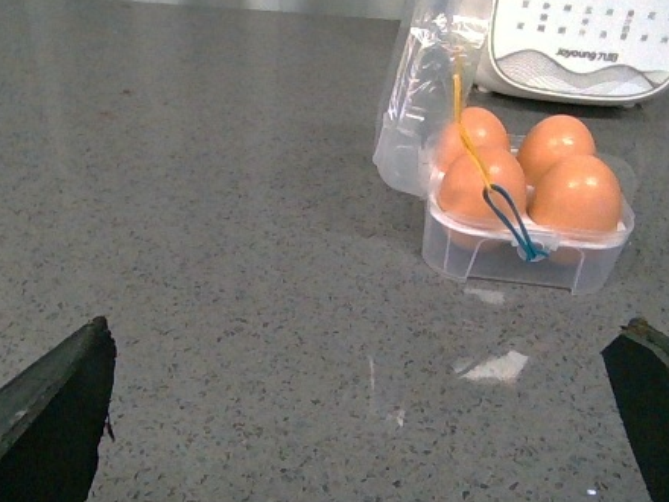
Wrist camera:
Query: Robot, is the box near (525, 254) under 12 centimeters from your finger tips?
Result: no
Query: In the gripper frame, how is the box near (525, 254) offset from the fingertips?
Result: right: 9.6 centimeters, down: 9.3 centimeters, forward: 16.4 centimeters
